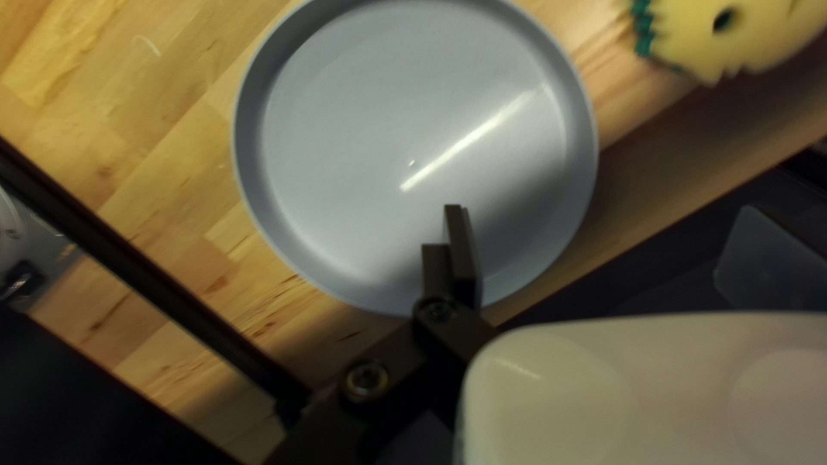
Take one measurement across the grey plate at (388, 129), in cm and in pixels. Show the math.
Real span ≈ 24.8 cm
Edges: (235, 158), (598, 158)
Apparent span = 598 − 235 = 363 px
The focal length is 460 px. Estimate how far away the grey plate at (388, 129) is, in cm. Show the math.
Depth = focal length × real span ÷ apparent span = 460 × 24.8 ÷ 363 = 31.4 cm
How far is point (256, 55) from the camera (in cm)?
28.8
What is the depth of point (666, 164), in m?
0.32
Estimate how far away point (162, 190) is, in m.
0.36
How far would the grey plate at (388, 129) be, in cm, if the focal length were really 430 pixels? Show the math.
Depth = focal length × real span ÷ apparent span = 430 × 24.8 ÷ 363 = 29.4 cm
